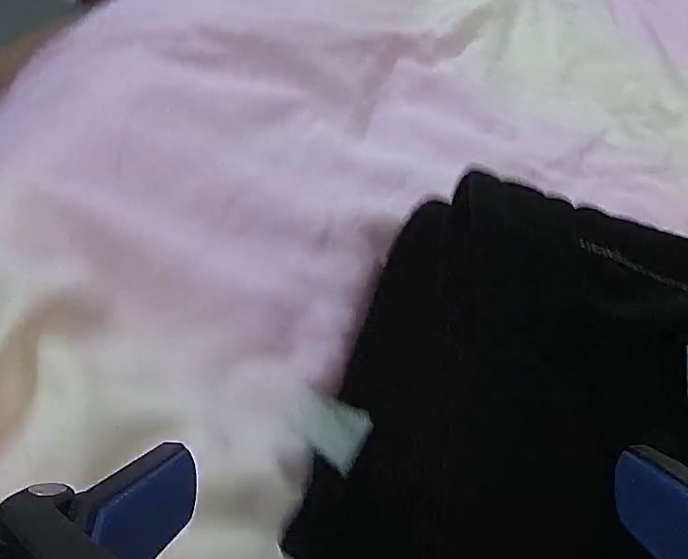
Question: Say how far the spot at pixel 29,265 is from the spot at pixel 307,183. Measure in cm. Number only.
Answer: 13.4

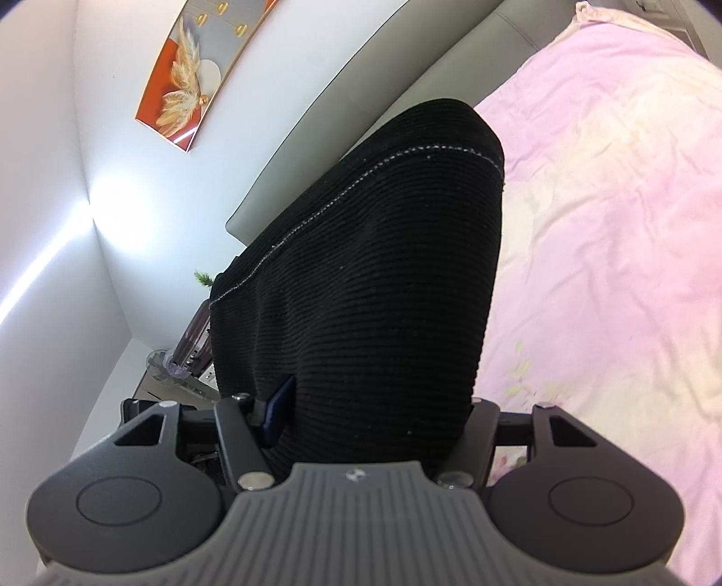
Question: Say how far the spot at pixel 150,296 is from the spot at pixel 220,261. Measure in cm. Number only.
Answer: 95.9

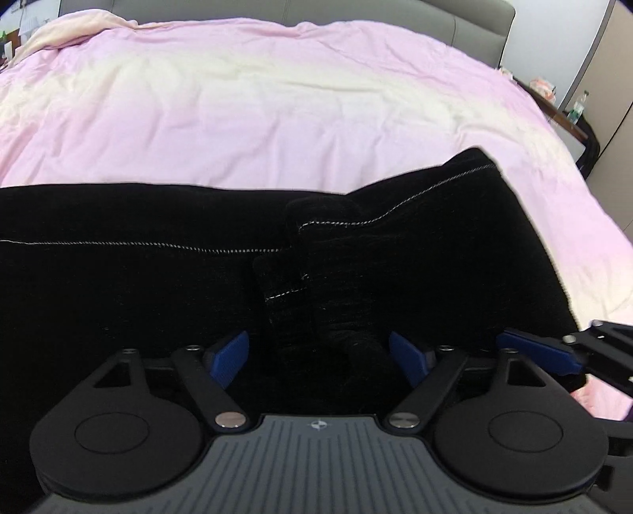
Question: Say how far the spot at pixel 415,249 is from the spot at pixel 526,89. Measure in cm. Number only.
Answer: 136.1

